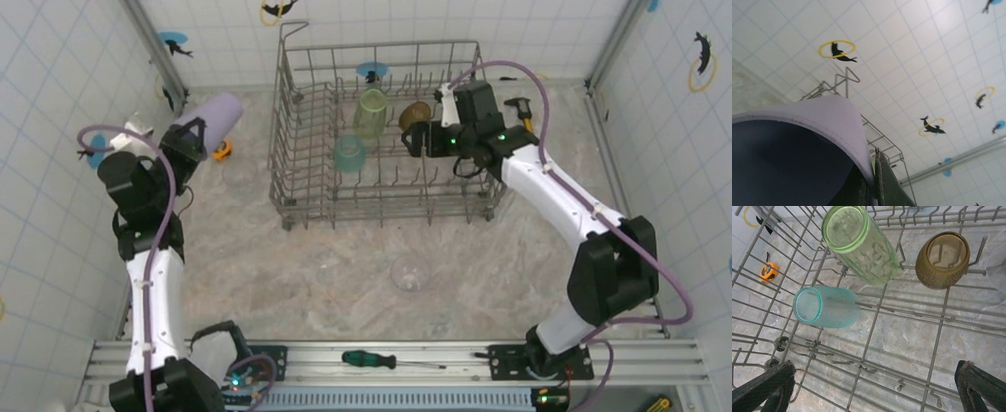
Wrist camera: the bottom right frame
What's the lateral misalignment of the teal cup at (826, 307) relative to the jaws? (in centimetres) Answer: 6.8 left
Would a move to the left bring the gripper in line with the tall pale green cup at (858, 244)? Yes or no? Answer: Yes
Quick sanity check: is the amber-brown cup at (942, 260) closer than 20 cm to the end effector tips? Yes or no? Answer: Yes
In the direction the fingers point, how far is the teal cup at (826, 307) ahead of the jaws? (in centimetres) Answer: 14.8
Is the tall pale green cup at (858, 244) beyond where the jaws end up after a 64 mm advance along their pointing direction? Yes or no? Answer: Yes
